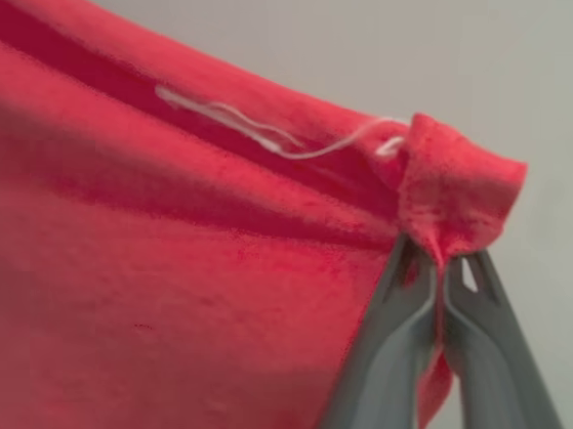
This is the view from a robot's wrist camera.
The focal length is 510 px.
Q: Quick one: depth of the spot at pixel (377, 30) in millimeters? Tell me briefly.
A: Approximately 204 mm.
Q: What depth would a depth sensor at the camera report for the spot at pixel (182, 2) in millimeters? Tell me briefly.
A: About 236 mm.
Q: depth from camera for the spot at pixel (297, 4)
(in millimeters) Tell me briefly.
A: 214 mm.
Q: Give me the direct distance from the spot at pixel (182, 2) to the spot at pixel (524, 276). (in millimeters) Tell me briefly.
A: Around 204 mm, point to point.
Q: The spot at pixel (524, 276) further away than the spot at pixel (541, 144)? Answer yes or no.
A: yes
